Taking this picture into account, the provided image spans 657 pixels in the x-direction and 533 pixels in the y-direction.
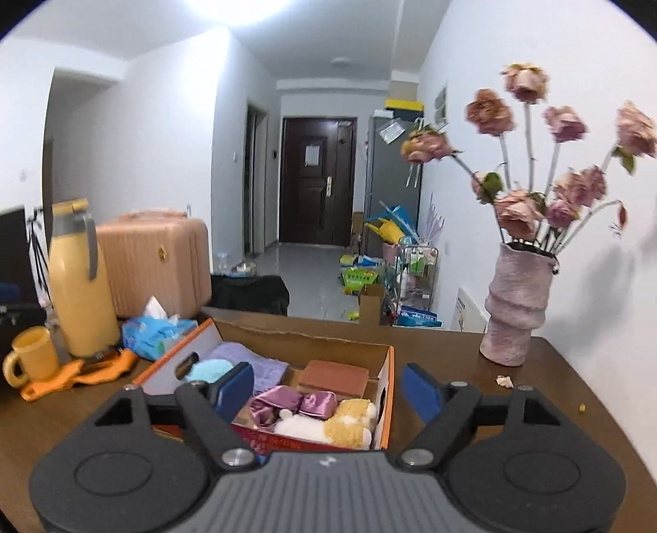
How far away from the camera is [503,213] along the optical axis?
361mm

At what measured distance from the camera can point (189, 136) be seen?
2423mm

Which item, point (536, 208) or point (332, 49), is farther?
point (332, 49)

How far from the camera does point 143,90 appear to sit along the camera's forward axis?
7.403 feet

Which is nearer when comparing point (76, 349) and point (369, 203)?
point (76, 349)

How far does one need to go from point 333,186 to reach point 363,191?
468mm

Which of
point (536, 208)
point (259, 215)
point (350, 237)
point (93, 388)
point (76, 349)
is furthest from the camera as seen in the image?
point (350, 237)

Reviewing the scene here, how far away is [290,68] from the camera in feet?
10.931

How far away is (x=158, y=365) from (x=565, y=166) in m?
0.983

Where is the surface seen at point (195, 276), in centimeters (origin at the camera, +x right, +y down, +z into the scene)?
(-30.2, -4.5, 64.1)

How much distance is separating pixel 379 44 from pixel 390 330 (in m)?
3.366

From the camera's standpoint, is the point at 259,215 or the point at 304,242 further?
the point at 304,242

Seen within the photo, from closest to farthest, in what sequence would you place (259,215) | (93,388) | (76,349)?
1. (93,388)
2. (76,349)
3. (259,215)

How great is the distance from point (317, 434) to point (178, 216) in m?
0.555

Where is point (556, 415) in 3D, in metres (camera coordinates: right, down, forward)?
(0.064, 0.034, 0.064)

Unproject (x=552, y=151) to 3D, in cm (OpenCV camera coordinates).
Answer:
(63.4, -41.3, 62.3)

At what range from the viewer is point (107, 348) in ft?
1.639

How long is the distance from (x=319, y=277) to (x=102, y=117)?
3366 millimetres

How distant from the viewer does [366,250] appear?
321.2cm

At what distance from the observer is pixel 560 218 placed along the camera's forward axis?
0.362 metres

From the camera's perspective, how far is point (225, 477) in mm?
49

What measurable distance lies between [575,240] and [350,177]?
14.130 ft

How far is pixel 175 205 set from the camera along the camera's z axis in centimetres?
267.0
